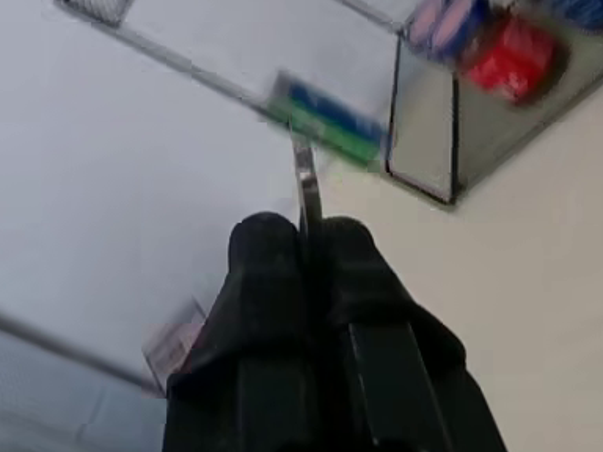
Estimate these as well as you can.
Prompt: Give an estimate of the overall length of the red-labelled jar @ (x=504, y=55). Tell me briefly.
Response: The longest measurement of the red-labelled jar @ (x=504, y=55) is around 3.4 inches.

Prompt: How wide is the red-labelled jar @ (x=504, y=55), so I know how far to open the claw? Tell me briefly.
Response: The breadth of the red-labelled jar @ (x=504, y=55) is about 2.0 inches.

